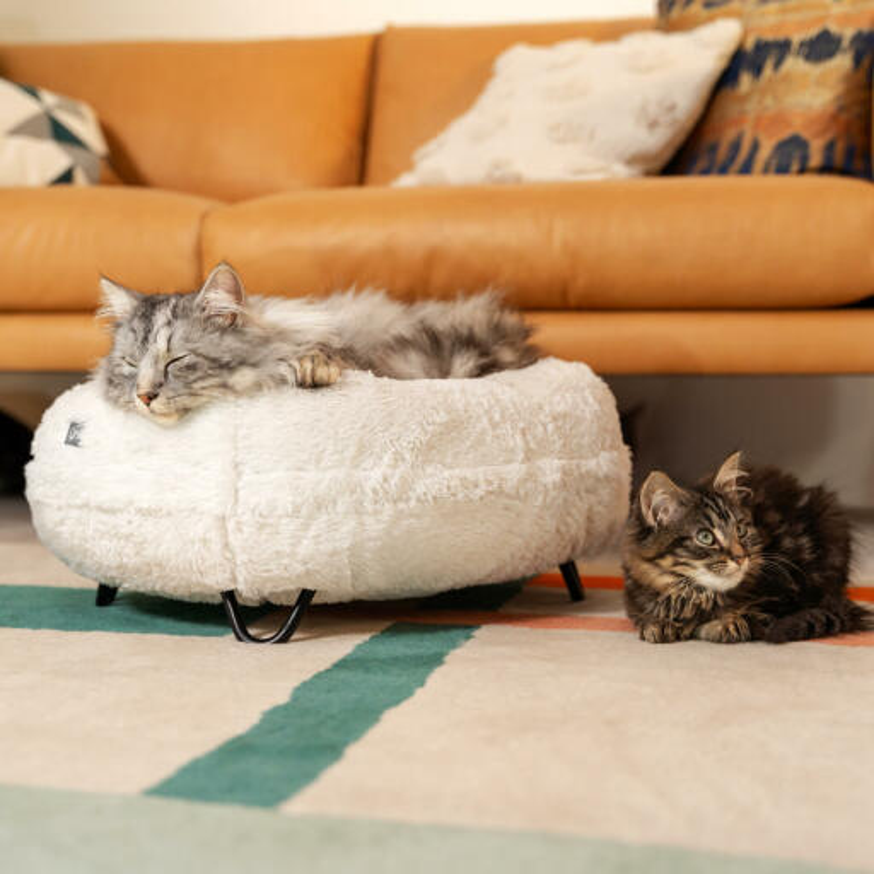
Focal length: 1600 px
<question>How far is the white textured throw pillow near [581, 108] from where the picture was taken?
1: 865 centimetres
2: 421 centimetres
3: 205 centimetres</question>
<answer>3</answer>
<question>Estimate depth: the gray long-haired cat near [291, 342].
1: 75 centimetres
2: 40 centimetres
3: 143 centimetres</question>
<answer>3</answer>
